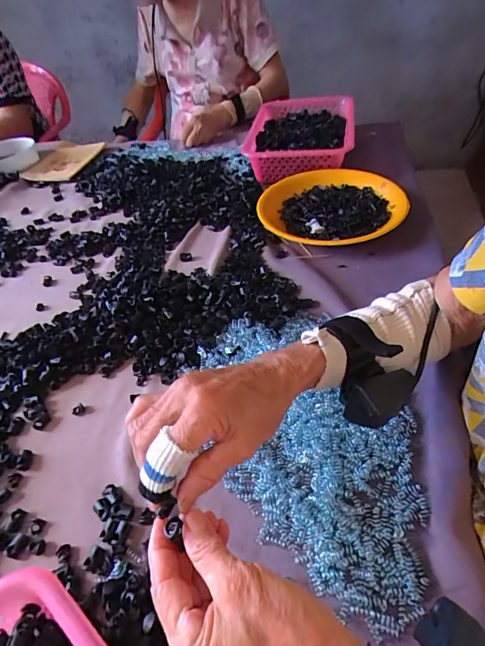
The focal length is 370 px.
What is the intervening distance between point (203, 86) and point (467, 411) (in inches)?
43.97

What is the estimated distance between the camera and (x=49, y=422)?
0.440 metres

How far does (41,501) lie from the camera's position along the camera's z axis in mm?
379

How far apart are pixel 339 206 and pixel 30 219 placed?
2.123ft

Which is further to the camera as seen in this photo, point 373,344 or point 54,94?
point 54,94

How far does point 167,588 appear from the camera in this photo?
0.675 feet

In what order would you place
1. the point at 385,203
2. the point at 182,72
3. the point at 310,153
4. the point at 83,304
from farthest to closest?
the point at 182,72 → the point at 310,153 → the point at 385,203 → the point at 83,304

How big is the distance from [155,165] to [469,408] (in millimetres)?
832

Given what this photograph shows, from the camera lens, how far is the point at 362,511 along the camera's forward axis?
1.074ft

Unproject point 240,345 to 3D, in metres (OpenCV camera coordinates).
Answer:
(-0.002, 0.028, 0.465)

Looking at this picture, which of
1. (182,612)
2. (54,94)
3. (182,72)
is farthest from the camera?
(54,94)

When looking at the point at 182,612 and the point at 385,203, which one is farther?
the point at 385,203

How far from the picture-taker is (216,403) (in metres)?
0.223

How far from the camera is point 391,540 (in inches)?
12.28

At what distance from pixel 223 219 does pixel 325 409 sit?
1.429ft

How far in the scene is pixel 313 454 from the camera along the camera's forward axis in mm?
364

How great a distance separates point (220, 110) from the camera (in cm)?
98.4

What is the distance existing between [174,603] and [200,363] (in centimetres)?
28.2

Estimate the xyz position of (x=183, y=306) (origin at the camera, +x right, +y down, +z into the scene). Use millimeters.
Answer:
(-84, -24, 528)

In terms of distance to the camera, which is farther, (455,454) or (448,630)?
(455,454)

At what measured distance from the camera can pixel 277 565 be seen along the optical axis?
0.313 m

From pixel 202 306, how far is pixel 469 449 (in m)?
0.354

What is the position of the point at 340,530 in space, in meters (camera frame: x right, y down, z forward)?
(0.083, 0.177, 0.317)
